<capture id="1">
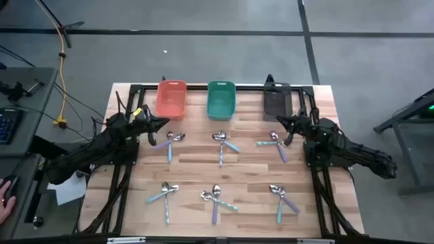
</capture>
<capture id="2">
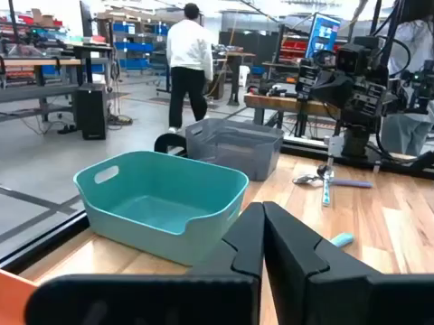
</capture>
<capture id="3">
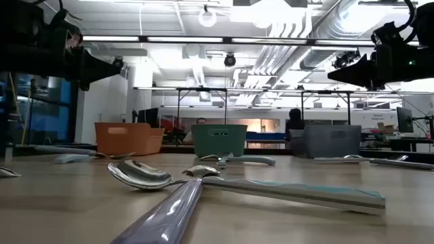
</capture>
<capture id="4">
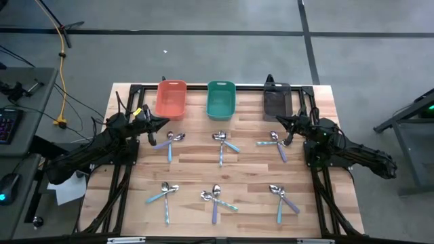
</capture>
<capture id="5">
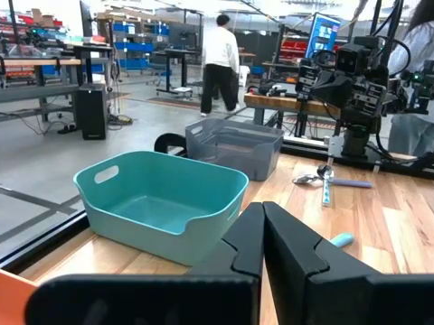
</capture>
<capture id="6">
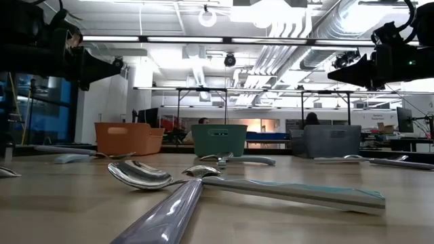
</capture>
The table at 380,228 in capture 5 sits forty-four centimetres from the camera.
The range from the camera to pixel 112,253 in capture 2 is thirty-six centimetres.
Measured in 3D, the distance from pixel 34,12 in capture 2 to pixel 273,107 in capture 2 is three hundred fifty-seven centimetres.
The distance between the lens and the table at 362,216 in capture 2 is forty-eight centimetres.
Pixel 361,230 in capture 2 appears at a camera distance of forty-three centimetres.
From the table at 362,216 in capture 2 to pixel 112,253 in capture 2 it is thirty-nine centimetres.
